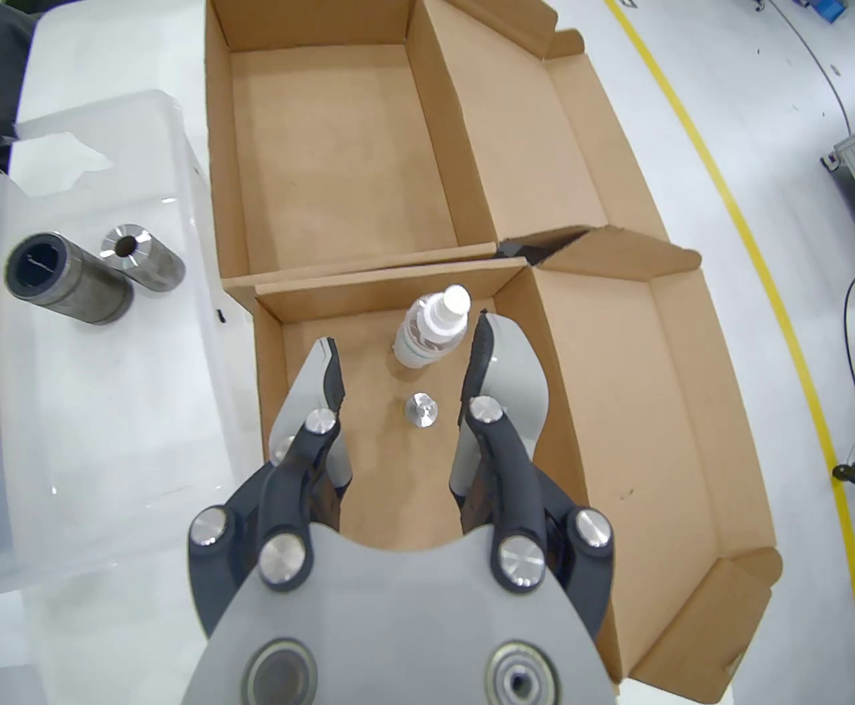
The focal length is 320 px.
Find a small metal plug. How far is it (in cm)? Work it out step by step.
Location: (422, 410)
Edges: (421, 392), (421, 427)
Size in pixels = 427 - 392 = 35 px
Real size: about 2.7 cm
Distance from the camera = focal length * real size / size in pixels = 320 * 2.7 / 35 = 24.7 cm
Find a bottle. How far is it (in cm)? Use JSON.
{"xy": [432, 329], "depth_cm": 18.8}
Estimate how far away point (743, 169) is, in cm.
139.8
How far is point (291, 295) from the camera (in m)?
0.237
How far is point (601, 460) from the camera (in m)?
0.246
